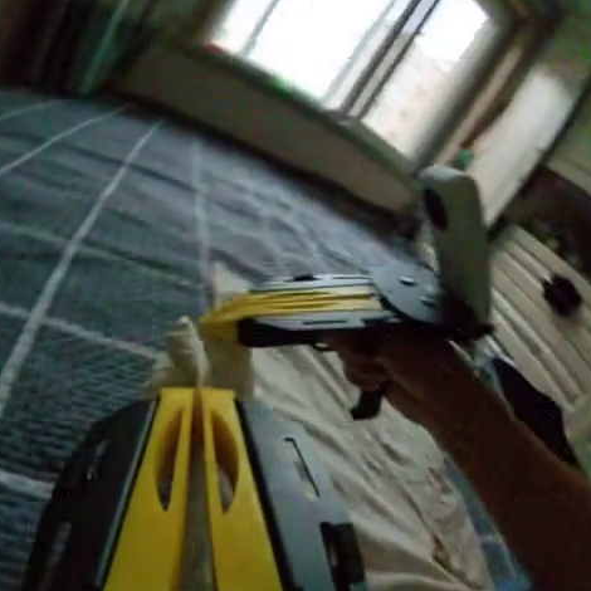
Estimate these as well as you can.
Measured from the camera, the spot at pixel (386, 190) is 2.77 meters away.
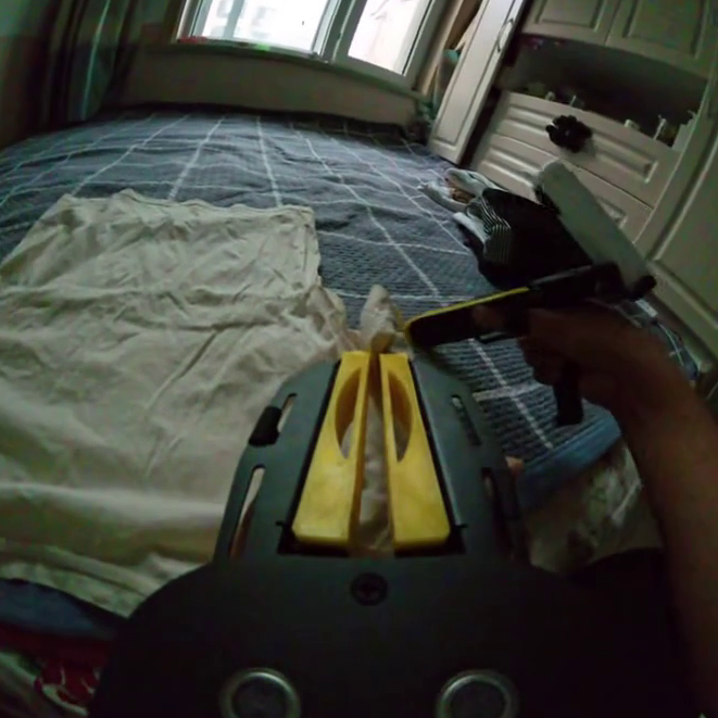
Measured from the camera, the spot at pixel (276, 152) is 1.01 meters away.
